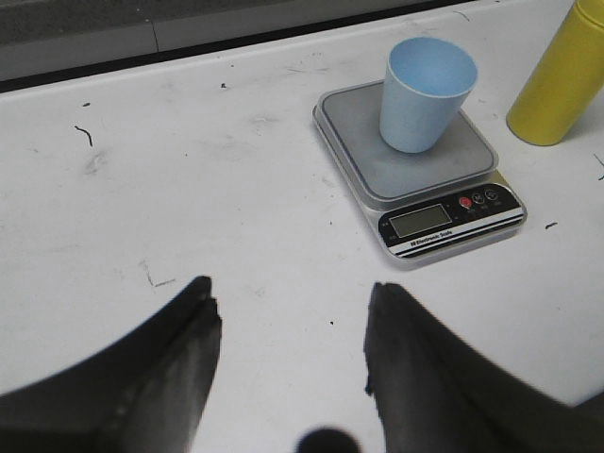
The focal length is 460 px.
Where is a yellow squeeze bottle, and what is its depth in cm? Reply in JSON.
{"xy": [567, 79], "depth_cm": 44.5}
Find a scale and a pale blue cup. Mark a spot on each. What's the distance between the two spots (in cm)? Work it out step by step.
Scale: at (437, 203), depth ~ 43.0 cm
Pale blue cup: at (430, 73), depth ~ 42.3 cm
Gap in the image plane ~ 11.9 cm
Depth gap = 43.0 - 42.3 = 0.7 cm
Total distance = sqrt(gap in the image plane**2 + depth gap**2) = sqrt(11.9**2 + 0.7**2) = 11.9 cm
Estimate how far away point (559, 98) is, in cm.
46.3
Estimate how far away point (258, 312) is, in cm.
38.2
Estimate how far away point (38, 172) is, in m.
0.446
